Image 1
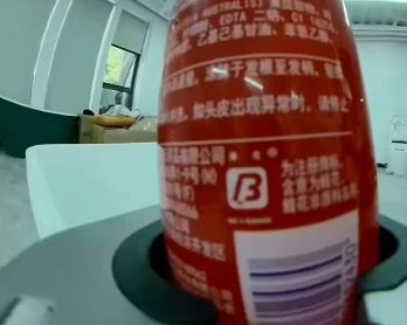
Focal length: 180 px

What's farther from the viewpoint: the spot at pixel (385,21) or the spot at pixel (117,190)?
The spot at pixel (385,21) is farther.
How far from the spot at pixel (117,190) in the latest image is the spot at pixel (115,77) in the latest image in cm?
They're about 354 cm apart.
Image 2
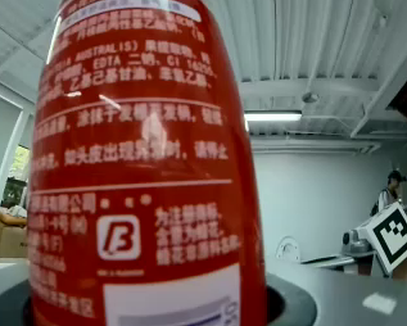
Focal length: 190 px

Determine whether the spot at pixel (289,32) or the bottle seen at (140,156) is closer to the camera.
The bottle seen at (140,156), I think.
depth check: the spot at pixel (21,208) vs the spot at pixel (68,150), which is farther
The spot at pixel (21,208) is further.
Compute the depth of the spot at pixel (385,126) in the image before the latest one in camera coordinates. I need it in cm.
The depth is 186 cm.
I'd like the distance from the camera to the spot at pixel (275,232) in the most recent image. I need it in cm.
Around 326 cm.
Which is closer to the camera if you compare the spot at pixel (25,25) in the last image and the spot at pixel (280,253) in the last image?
It looks like the spot at pixel (25,25) in the last image is nearer.
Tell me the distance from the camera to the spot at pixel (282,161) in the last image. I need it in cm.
361 cm.
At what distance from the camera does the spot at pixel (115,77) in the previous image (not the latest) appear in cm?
Roughly 320 cm.
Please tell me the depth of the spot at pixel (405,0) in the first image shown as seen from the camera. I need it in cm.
Roughly 55 cm.
